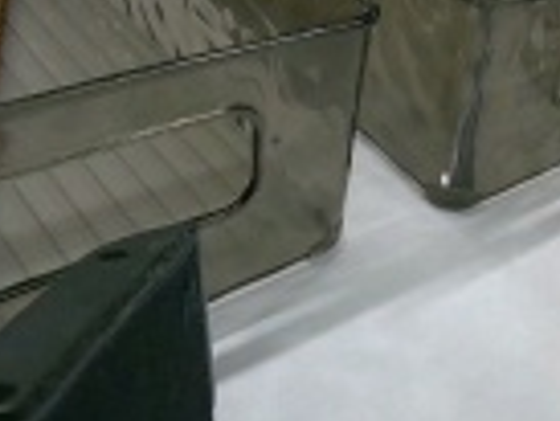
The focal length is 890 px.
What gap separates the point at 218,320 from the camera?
9.46 inches

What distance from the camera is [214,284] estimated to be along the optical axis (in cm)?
23.8

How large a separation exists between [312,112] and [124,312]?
142 millimetres

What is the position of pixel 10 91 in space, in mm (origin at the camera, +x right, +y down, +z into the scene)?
(-83, -38, 306)

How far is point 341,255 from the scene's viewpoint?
26.0 cm

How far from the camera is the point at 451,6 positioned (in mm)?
237

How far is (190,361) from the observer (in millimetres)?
97

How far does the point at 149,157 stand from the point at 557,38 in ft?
0.420

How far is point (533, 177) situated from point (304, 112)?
0.341 feet

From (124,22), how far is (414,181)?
0.128m

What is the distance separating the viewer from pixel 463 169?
10.40 inches

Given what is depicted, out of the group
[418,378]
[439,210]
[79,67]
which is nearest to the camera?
[418,378]

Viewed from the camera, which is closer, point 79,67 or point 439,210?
point 439,210

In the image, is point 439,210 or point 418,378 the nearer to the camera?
point 418,378

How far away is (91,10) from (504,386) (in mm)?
212

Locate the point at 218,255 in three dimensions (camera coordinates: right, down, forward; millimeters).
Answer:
(-14, 11, 231)

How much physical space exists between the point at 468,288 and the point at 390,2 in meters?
0.087

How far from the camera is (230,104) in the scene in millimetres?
202

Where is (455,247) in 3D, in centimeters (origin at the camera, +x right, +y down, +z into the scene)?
(5.3, 1.1, 26.4)

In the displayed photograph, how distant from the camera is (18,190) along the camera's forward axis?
0.270 m

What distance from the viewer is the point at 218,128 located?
0.296 metres

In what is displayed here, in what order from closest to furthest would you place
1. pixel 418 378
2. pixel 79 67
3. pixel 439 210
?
pixel 418 378
pixel 439 210
pixel 79 67
